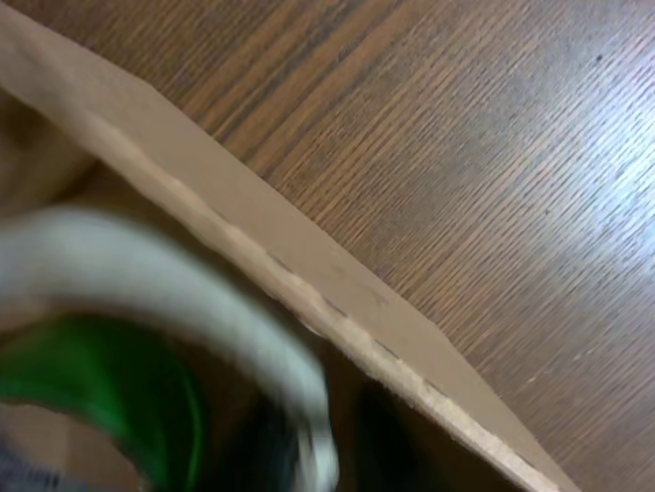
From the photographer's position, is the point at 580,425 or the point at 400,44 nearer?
the point at 400,44

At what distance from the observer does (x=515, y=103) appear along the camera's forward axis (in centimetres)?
15.9

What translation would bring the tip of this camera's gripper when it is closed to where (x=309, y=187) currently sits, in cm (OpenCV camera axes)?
(-0.6, -5.5, 6.4)

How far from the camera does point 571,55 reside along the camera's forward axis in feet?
0.514

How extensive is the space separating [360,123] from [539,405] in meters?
0.134

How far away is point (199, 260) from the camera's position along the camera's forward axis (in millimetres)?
160

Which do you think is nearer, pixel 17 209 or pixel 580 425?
pixel 17 209

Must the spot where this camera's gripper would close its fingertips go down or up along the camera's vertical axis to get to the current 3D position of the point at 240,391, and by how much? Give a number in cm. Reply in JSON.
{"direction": "down", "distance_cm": 2.1}

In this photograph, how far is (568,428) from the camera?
0.183 metres

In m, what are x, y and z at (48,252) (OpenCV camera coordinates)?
(-0.102, 0.002, 0.162)

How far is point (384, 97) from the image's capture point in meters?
0.156

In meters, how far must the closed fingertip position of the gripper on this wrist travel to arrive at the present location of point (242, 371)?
0.079

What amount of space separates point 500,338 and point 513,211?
0.050 meters

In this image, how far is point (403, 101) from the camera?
156mm

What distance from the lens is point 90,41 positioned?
0.481 feet

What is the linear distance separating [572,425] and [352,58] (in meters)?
0.171

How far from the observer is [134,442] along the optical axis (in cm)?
17.1

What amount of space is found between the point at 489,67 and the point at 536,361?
115 mm

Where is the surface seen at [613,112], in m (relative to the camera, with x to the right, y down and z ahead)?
(0.105, -0.049, 0.161)

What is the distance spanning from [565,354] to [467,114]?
104mm

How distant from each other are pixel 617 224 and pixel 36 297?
8.71 inches

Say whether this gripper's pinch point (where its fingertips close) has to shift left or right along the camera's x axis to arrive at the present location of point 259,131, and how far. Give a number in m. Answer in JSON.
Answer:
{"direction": "left", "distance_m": 0.023}

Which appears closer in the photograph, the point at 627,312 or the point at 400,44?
the point at 400,44

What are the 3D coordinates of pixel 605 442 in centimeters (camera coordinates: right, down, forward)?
(11.8, 8.3, 18.6)

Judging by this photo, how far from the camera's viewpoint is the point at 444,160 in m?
0.161
